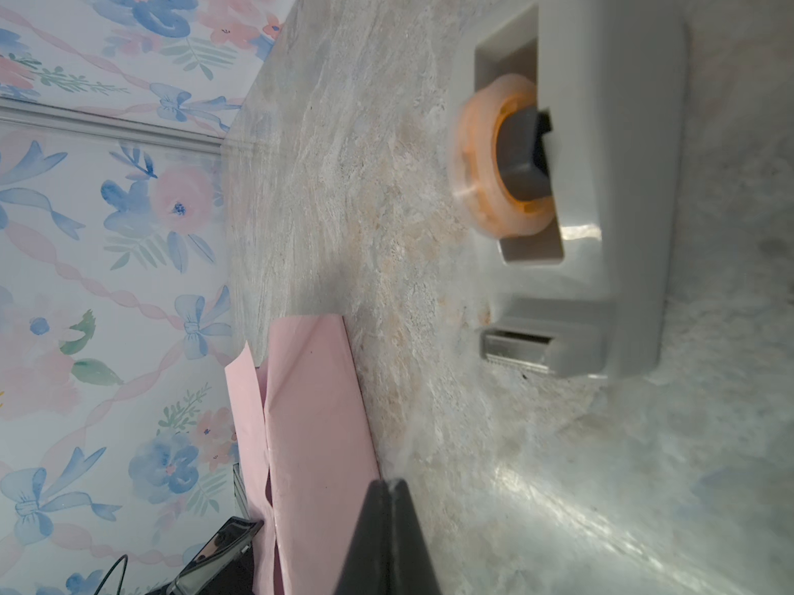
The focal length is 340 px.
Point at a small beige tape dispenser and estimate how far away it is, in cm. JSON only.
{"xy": [570, 72], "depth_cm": 8.9}
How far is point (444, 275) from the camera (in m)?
0.201
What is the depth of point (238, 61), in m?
0.508
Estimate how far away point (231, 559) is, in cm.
29.5
